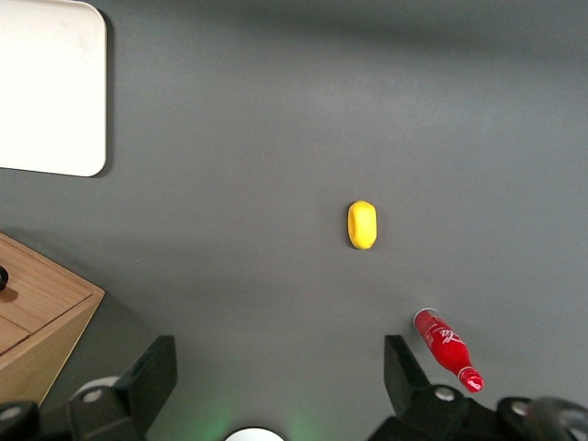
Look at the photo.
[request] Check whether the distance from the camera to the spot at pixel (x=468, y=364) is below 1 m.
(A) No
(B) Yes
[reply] B
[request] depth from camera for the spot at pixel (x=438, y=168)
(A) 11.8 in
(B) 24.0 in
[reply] B
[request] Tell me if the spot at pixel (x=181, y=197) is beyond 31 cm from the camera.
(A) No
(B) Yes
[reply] B
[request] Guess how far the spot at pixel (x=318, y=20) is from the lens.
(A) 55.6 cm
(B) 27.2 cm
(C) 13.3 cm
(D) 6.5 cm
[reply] A
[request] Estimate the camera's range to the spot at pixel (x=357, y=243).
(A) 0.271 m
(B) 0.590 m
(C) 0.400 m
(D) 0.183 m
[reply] B
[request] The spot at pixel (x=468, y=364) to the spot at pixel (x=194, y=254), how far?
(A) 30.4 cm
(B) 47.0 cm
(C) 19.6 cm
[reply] B
